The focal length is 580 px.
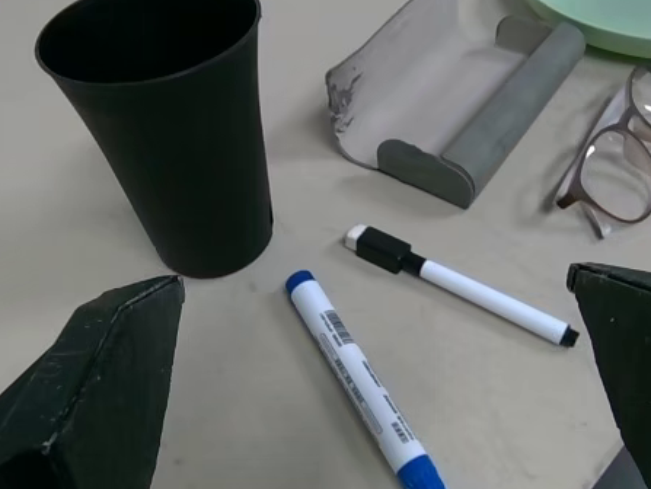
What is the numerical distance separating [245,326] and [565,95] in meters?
0.221

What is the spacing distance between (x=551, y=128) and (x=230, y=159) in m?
0.180

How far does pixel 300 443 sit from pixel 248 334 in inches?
1.95

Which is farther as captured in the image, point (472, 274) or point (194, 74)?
point (472, 274)

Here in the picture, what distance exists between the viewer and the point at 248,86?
20.1 cm

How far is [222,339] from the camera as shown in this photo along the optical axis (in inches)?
9.07

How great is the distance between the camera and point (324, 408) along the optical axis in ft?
0.696

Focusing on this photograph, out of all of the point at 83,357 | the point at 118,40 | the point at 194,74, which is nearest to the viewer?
the point at 83,357

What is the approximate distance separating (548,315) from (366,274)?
0.075m

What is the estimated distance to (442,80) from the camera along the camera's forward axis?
1.077 ft

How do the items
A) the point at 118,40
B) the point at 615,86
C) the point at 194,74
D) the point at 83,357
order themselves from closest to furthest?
the point at 83,357
the point at 194,74
the point at 118,40
the point at 615,86

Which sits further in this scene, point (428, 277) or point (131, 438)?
point (428, 277)

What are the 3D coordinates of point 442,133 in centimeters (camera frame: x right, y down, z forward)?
(6.1, -5.8, 29.8)

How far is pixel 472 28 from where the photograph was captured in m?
0.373

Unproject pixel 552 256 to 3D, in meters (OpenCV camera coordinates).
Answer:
(0.099, 0.005, 0.250)

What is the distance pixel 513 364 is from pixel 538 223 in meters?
0.074

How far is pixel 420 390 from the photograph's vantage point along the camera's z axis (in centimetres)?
21.5

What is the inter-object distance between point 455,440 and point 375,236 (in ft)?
0.301

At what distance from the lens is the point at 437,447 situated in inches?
7.97

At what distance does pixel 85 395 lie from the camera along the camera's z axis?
66 millimetres

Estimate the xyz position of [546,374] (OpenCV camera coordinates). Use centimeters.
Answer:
(8.3, 4.9, 21.8)

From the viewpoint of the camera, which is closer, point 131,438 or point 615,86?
point 131,438

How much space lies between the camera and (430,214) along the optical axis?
26.9 centimetres
